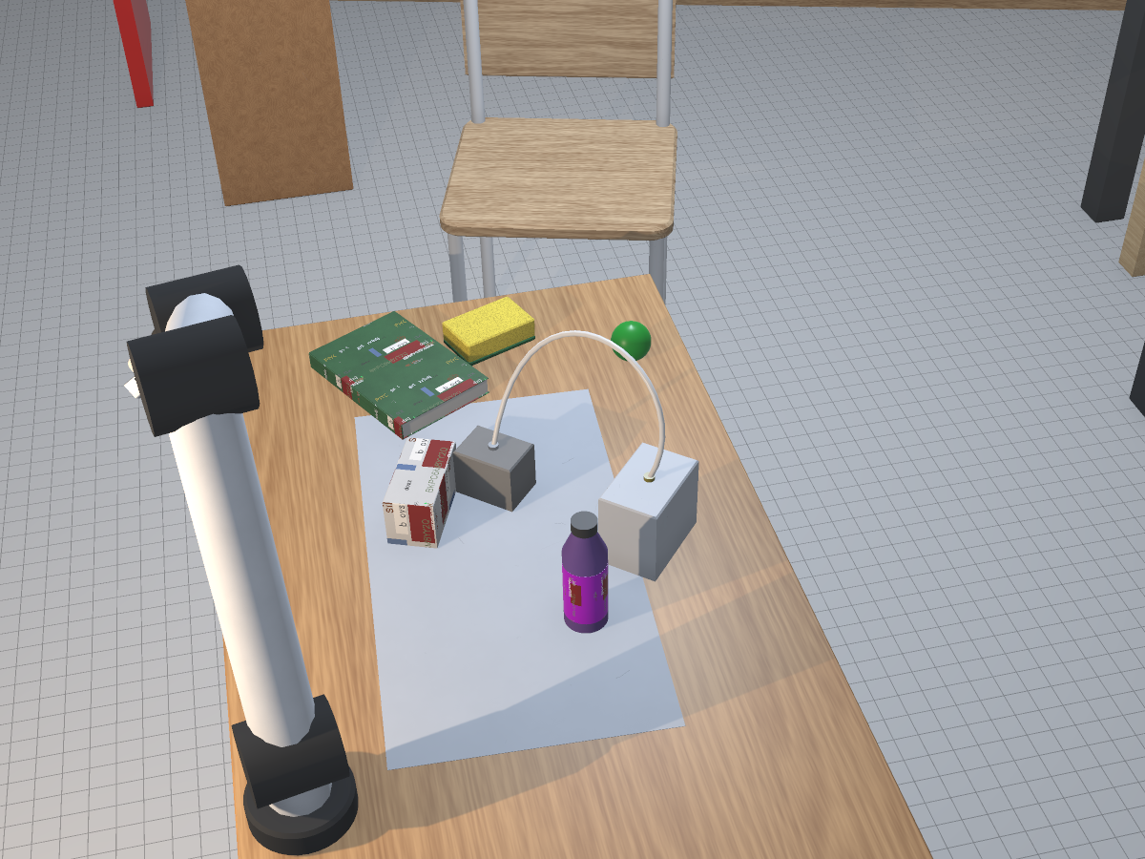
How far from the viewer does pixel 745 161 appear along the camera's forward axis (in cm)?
388.0

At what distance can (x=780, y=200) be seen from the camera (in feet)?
12.236

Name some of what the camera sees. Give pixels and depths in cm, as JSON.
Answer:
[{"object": "sponge", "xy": [489, 330], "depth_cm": 212.1}, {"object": "bottle", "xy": [585, 576], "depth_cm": 166.6}]

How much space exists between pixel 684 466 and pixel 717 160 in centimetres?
223.6

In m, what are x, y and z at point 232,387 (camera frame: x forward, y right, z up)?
(1.299, -0.292, 0.036)

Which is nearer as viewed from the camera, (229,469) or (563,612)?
(229,469)

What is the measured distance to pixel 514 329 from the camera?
212.8cm

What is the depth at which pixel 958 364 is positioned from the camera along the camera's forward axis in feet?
10.525

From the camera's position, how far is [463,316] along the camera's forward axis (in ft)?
7.049

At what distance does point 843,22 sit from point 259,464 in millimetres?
3077

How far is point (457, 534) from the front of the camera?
6.085 ft

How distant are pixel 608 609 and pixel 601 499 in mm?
126

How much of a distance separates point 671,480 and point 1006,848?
940 millimetres

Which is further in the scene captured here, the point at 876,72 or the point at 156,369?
the point at 876,72

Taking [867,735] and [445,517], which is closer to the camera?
[867,735]

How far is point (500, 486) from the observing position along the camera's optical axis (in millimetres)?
1863

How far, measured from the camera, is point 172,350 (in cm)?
128.6

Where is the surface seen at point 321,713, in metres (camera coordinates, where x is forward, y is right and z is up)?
(1.467, -0.244, -0.275)
